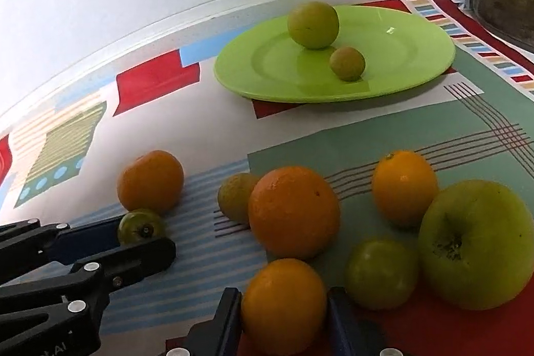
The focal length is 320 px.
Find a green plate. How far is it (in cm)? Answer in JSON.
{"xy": [411, 53], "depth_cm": 23.3}
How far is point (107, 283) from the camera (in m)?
0.112
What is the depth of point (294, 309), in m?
0.101
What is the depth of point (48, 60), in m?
0.297
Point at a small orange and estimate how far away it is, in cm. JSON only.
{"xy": [283, 306], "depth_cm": 10.1}
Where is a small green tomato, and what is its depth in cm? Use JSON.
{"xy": [140, 227], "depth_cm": 14.8}
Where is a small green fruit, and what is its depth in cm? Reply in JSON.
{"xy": [348, 63], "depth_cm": 21.3}
